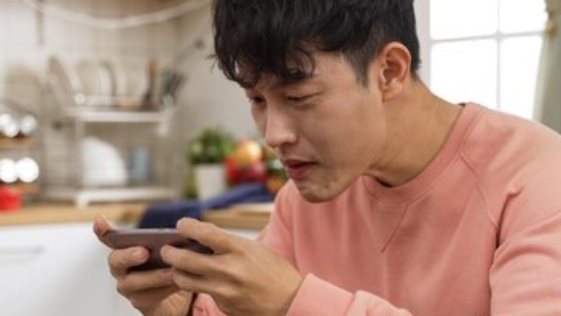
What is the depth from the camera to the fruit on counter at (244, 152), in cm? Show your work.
Edge pixels: (227, 158), (263, 158)
Actual span across the view ≈ 11.9 cm
Span in the image = 263 - 227 = 36 px
Focal length ≈ 1220 px
Depth = focal length * actual span / span in the image = 1220 * 11.9 / 36 = 403.3 cm
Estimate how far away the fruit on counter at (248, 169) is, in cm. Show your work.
Edge pixels: (225, 171), (265, 171)
Actual span across the view ≈ 13.3 cm
Span in the image = 265 - 225 = 40 px
Depth = focal length * actual span / span in the image = 1220 * 13.3 / 40 = 405.6 cm
